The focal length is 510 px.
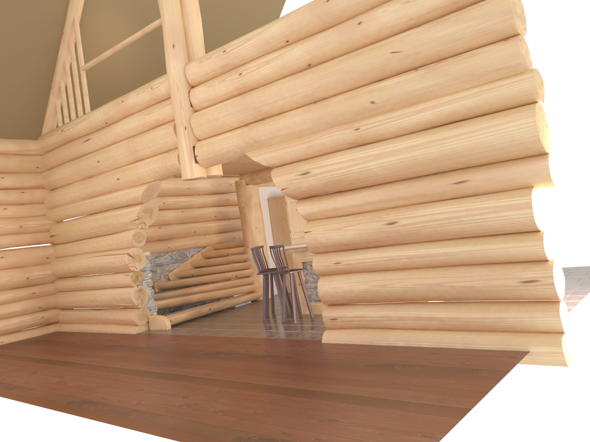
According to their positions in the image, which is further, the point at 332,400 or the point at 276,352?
the point at 276,352

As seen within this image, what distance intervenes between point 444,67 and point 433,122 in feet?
1.97

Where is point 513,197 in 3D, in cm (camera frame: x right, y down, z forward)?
(223, -24, 522)

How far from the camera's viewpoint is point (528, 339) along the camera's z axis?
5.16m

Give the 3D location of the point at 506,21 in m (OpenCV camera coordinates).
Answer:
(2.13, -2.01, 5.14)

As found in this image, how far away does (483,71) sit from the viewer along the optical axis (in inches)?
209

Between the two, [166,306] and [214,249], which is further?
[214,249]

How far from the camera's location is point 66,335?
35.0 feet

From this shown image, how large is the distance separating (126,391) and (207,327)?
11.5 feet

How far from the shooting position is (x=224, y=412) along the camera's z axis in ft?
15.0

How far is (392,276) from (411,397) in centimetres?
203

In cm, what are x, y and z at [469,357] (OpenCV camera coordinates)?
(178, 139, 519)

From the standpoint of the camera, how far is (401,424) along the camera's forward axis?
3.77m

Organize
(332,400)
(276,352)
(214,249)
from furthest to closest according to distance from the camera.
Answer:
(214,249), (276,352), (332,400)

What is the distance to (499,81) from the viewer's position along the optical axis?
5268 mm

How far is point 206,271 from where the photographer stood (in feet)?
39.8

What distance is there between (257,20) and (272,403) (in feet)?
39.7

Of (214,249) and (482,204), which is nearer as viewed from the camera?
(482,204)

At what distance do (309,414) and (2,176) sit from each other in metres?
9.66

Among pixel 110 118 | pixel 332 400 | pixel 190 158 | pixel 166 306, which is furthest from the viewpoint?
pixel 166 306

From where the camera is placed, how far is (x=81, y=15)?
10.9 meters

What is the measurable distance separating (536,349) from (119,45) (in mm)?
8659

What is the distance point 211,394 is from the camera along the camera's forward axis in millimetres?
5161
